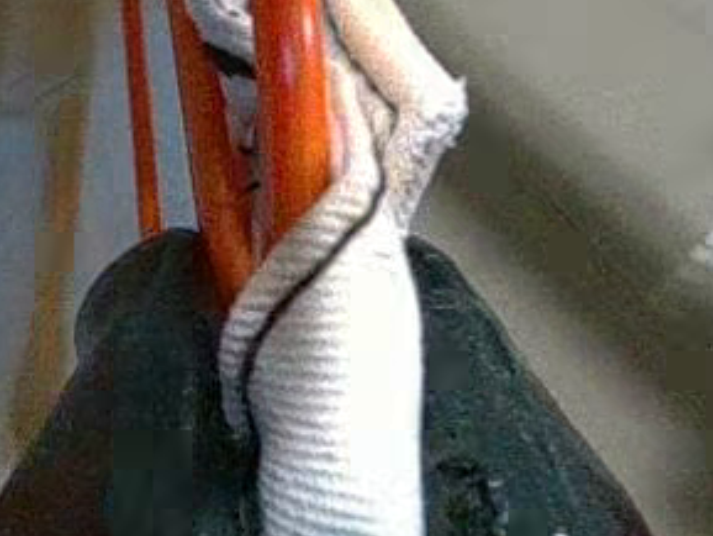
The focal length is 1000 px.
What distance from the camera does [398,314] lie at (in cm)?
6.1

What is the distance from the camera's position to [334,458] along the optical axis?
60mm

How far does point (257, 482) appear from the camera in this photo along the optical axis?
6.1 centimetres

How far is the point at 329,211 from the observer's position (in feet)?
0.20

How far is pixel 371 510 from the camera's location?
0.06 m

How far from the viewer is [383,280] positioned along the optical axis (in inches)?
2.44

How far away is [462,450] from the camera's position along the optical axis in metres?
0.06

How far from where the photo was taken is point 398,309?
6.2cm

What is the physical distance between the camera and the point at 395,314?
0.06 m
